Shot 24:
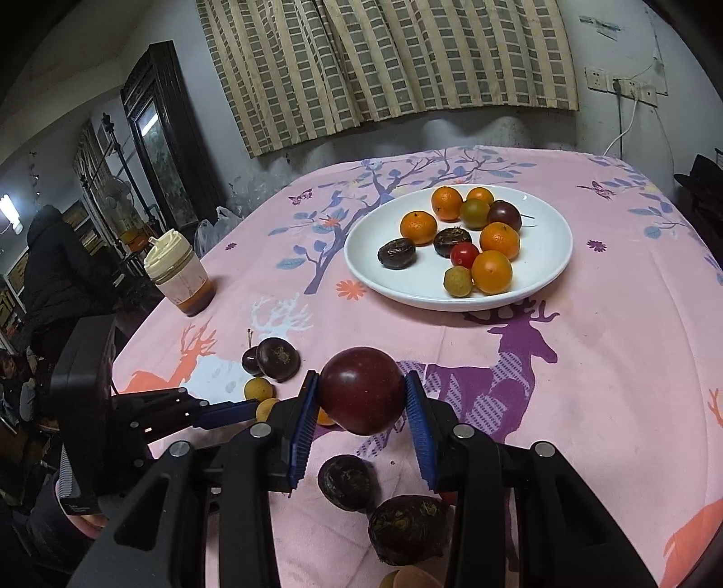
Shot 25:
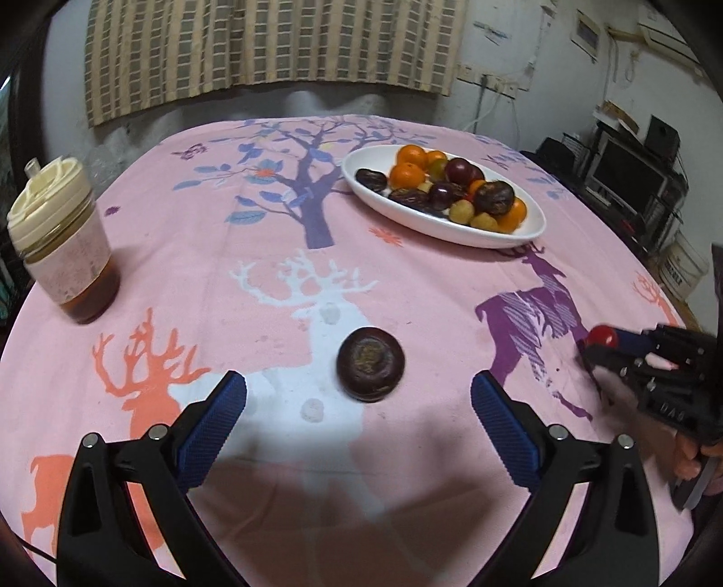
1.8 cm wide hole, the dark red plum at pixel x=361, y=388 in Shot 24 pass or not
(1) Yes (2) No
2

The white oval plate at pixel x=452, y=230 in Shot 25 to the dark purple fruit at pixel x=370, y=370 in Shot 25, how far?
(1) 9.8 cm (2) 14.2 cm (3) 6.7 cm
2

